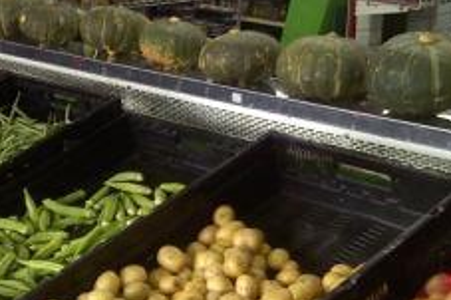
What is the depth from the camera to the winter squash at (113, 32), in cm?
280.7
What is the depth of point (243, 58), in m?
2.443
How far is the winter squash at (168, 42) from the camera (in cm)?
261.9
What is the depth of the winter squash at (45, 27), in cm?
302.1
